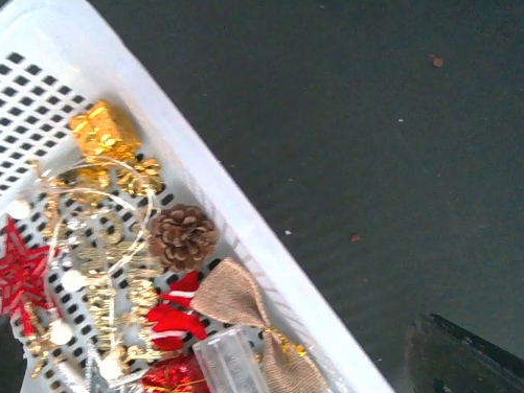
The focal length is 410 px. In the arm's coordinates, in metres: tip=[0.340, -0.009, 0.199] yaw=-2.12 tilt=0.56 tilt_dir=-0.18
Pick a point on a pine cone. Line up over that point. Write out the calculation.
Pine cone: at (184, 237)
Spot straight below the gripper: (274, 260)
Gap right in the image ≈ -0.054 m
Gap up in the image ≈ 0.016 m
Image right, in the arm's axes = (cos(yaw), sin(yaw)) = (cos(-2.12), sin(-2.12)) = (-0.522, -0.853)
Image up, in the arm's axes = (-sin(yaw), cos(yaw)) = (0.853, -0.522)
Move = gap right × image right + gap up × image up = -0.054 × (-0.522, -0.853) + 0.016 × (0.853, -0.522) = (0.042, 0.038) m
Target = tip + move = (0.340, -0.009) + (0.042, 0.038) = (0.382, 0.029) m
Distance to move = √(0.042² + 0.038²) = 0.057 m
Lined up before the move (within 0.02 m)? 0.057 ≥ 0.02, so no
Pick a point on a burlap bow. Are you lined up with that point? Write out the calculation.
Burlap bow: at (229, 297)
Spot straight below the gripper: (274, 260)
Gap right in the image ≈ -0.029 m
Gap up in the image ≈ -0.024 m
Image right, in the arm's axes = (cos(yaw), sin(yaw)) = (cos(-2.12), sin(-2.12)) = (-0.522, -0.853)
Image up, in the arm's axes = (-sin(yaw), cos(yaw)) = (0.853, -0.522)
Move = gap right × image right + gap up × image up = -0.029 × (-0.522, -0.853) + (-0.024) × (0.853, -0.522) = (-0.005, 0.037) m
Target = tip + move = (0.340, -0.009) + (-0.005, 0.037) = (0.335, 0.028) m
Distance to move = √((-0.005)² + 0.037²) = 0.037 m
Lined up (within 0.02 m)? 0.037 ≥ 0.02, so no
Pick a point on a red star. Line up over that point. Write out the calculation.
Red star: at (17, 274)
Spot straight below the gripper: (274, 260)
Gap right in the image ≈ -0.196 m
Gap up in the image ≈ -0.015 m
Image right, in the arm's axes = (cos(yaw), sin(yaw)) = (cos(-2.12), sin(-2.12)) = (-0.522, -0.853)
Image up, in the arm's axes = (-sin(yaw), cos(yaw)) = (0.853, -0.522)
Move = gap right × image right + gap up × image up = -0.196 × (-0.522, -0.853) + (-0.015) × (0.853, -0.522) = (0.090, 0.175) m
Target = tip + move = (0.340, -0.009) + (0.090, 0.175) = (0.430, 0.166) m
Distance to move = √(0.090² + 0.175²) = 0.197 m
Lined up before the move (within 0.02 m)? 0.197 ≥ 0.02, so no
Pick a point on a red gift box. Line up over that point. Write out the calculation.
Red gift box: at (178, 392)
Spot straight below the gripper: (274, 260)
Gap right in the image ≈ -0.057 m
Gap up in the image ≈ -0.078 m
Image right, in the arm's axes = (cos(yaw), sin(yaw)) = (cos(-2.12), sin(-2.12)) = (-0.522, -0.853)
Image up, in the arm's axes = (-sin(yaw), cos(yaw)) = (0.853, -0.522)
Move = gap right × image right + gap up × image up = -0.057 × (-0.522, -0.853) + (-0.078) × (0.853, -0.522) = (-0.037, 0.089) m
Target = tip + move = (0.340, -0.009) + (-0.037, 0.089) = (0.303, 0.080) m
Distance to move = √((-0.037)² + 0.089²) = 0.096 m
Lined up before the move (within 0.02 m)? 0.096 ≥ 0.02, so no
